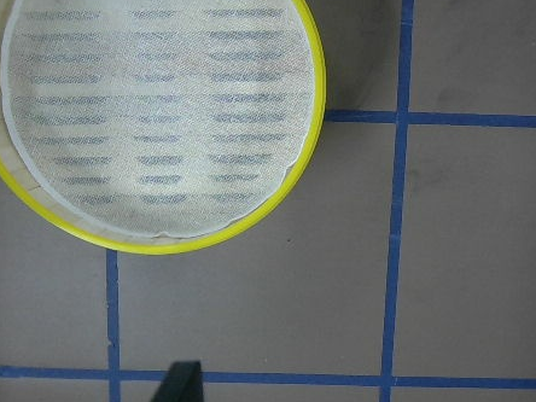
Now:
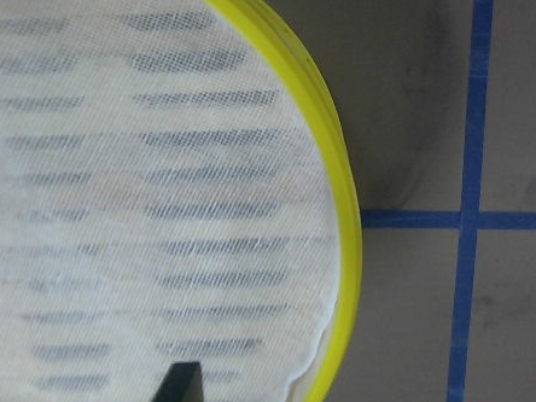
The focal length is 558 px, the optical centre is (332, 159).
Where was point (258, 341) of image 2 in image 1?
[269, 154]
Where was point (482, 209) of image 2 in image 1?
[410, 110]
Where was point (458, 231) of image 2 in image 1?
[395, 125]
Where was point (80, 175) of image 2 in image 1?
[172, 55]
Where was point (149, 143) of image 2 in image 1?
[211, 36]
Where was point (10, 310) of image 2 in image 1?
[127, 134]
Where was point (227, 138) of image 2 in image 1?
[254, 34]
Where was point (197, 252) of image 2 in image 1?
[236, 101]
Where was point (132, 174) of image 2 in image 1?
[201, 54]
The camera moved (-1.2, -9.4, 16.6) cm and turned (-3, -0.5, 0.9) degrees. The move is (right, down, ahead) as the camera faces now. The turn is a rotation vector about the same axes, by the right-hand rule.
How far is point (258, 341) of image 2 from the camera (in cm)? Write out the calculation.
Same point in image 1: (269, 154)
Lens distortion: small
Without the rotation = (269, 154) rotated by (3, 0.5, -0.9) degrees = (274, 126)
Parallax in y = 126 − 341 = -215 px
Pixels from centre = 126 − 159 = -33 px
Depth = (focal length × move down − pixels from centre × move ahead) ÷ parallax = (558 × (-9.4) − (-33) × 16.6) ÷ (-215) = (-5245.2 − (-547.8)) ÷ (-215) = -4697.4 ÷ (-215) = 21.8 cm
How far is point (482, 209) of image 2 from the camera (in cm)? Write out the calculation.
Same point in image 1: (410, 110)
Lens distortion: small
Without the rotation = (410, 110) rotated by (3, 0.5, -0.9) degrees = (414, 79)
Parallax in y = 79 − 209 = -130 px
Pixels from centre = 79 − 159 = -80 px
Depth = (focal length × move down − pixels from centre × move ahead) ÷ parallax = (558 × (-9.4) − (-80) × 16.6) ÷ (-130) = (-5245.2 − (-1328)) ÷ (-130) = -3917.2 ÷ (-130) = 30.1 cm
